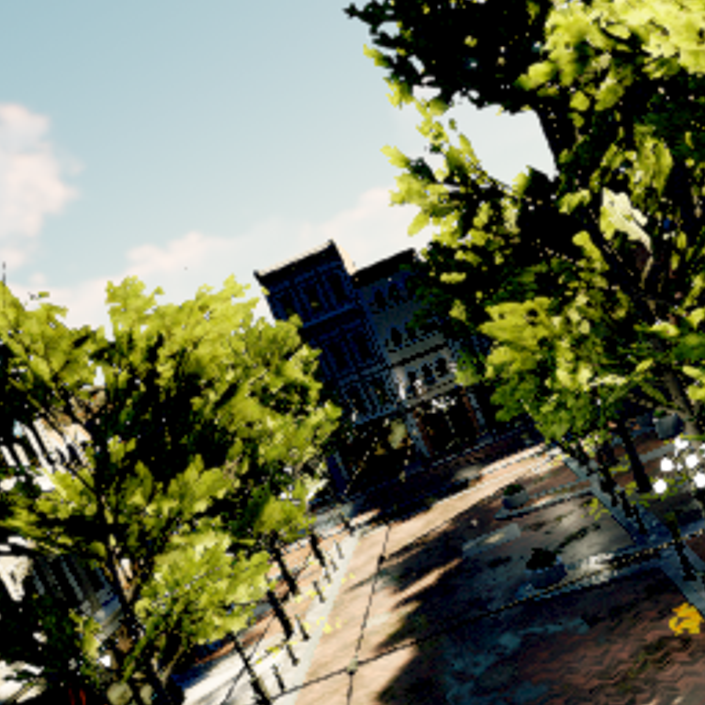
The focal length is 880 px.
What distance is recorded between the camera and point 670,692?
560 inches

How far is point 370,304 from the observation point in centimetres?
5472

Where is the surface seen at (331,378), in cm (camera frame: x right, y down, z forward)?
(-99, 202, 5459)

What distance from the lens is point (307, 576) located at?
116 feet

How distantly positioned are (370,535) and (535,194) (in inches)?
742

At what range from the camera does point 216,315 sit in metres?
18.1

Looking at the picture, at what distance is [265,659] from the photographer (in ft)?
85.9

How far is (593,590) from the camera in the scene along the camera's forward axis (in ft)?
67.8

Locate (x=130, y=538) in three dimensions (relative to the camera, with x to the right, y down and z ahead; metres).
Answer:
(-4.72, 4.17, 19.28)

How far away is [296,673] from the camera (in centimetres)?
2360

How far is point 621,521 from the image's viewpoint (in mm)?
24809

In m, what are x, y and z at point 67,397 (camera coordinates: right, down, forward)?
(-5.86, 1.15, 19.31)

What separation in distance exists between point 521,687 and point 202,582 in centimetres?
678

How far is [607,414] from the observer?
15716 millimetres
